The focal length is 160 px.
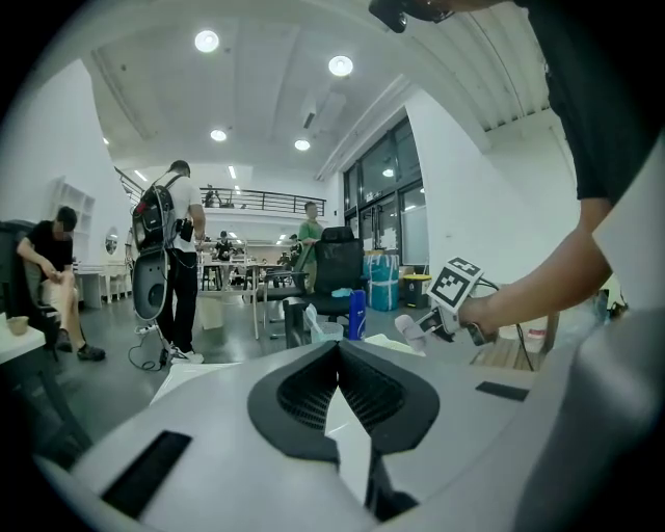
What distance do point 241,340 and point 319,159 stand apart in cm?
601.1

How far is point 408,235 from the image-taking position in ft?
10.489

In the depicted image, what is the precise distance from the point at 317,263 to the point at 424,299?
1.880m

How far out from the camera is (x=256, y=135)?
12.434ft

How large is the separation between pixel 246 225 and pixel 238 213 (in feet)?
1.728

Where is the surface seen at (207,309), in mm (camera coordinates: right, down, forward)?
(-1349, 484, 1390)

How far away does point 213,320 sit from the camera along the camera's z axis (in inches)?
56.28

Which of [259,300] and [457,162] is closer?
[259,300]

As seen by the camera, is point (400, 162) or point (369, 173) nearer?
point (400, 162)

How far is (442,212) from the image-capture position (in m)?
2.154

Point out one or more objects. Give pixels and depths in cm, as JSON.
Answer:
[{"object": "soap", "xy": [408, 326], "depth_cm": 32.0}]

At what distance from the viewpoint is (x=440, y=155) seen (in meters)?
2.016

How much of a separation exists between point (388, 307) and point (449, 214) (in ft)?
5.736

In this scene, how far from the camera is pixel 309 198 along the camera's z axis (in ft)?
18.717

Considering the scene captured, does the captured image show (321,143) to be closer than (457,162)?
No

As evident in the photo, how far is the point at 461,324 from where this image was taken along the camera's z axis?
0.214 meters

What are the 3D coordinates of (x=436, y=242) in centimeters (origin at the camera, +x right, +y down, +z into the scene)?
(170.3, -35.6, 227.1)

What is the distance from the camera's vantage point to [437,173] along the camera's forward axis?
6.939 ft
